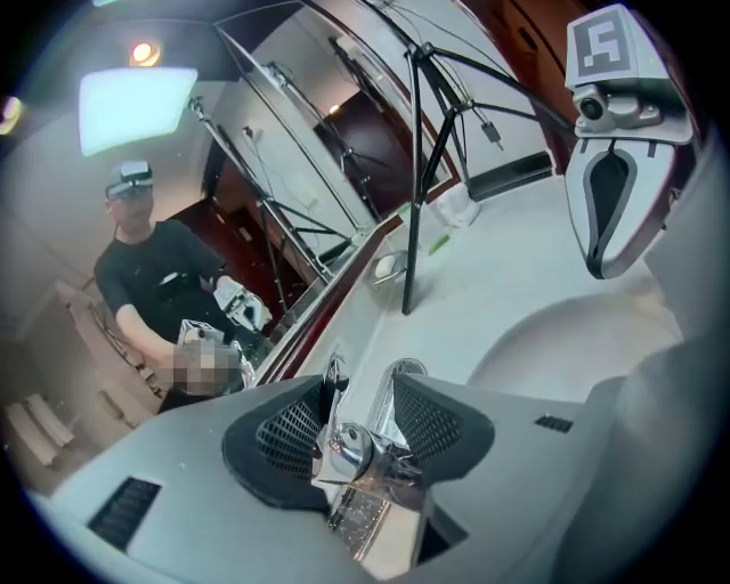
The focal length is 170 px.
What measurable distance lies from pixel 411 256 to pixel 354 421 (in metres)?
0.27

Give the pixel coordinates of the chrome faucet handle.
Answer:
(345,448)

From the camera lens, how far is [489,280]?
26.2cm

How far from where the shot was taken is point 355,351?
0.922 feet

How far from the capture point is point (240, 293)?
468 millimetres

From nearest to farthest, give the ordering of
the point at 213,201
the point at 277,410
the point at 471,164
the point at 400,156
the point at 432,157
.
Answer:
1. the point at 277,410
2. the point at 432,157
3. the point at 471,164
4. the point at 400,156
5. the point at 213,201

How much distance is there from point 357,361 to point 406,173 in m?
0.70

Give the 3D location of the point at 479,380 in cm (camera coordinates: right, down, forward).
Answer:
(13.6, 10.5, 16.2)

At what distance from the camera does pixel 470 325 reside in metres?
0.22

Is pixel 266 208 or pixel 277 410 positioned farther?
pixel 266 208

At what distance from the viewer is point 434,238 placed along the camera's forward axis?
0.45m

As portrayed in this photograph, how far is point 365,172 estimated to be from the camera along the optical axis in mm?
628

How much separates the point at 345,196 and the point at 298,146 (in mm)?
328

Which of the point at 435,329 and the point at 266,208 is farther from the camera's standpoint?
the point at 266,208

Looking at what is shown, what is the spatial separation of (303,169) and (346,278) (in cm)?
69.2

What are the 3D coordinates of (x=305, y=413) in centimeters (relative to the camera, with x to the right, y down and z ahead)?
(-3.3, 7.1, 8.3)

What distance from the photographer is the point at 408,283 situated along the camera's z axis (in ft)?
0.99

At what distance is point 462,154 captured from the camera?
1.177 ft
